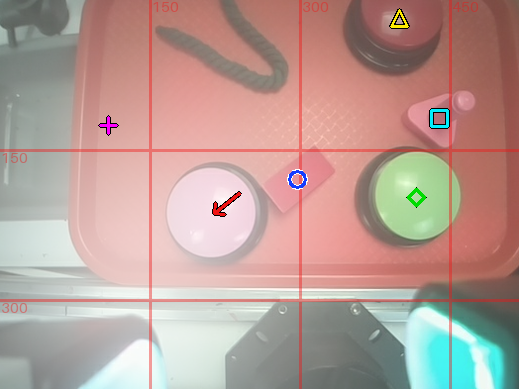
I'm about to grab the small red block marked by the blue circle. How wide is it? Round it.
0.03 m
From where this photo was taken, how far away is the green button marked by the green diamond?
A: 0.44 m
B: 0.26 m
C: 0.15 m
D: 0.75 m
B
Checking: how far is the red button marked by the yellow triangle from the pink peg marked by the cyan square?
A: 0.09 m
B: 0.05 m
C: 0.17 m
A
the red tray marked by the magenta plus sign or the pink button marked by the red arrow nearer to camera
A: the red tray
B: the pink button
B
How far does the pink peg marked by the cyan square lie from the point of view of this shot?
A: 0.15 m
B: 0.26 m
B
